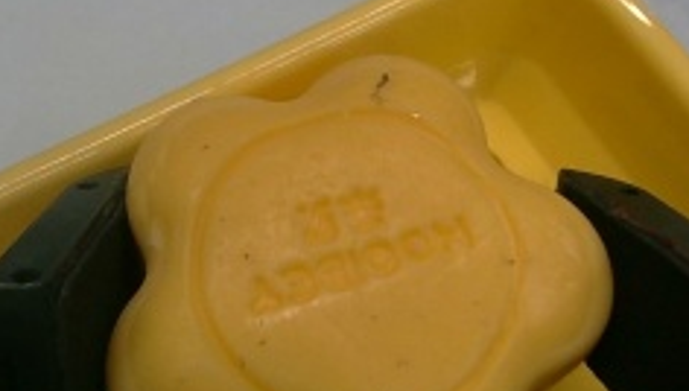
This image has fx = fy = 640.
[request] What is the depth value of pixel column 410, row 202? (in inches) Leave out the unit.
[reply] 2.6
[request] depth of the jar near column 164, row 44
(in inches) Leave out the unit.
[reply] Not visible
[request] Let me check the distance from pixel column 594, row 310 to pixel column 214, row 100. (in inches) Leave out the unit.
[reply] 1.9
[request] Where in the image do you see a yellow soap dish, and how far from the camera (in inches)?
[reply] column 576, row 45, 4.5 in
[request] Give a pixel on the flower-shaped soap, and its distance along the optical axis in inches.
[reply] column 354, row 296, 2.4 in
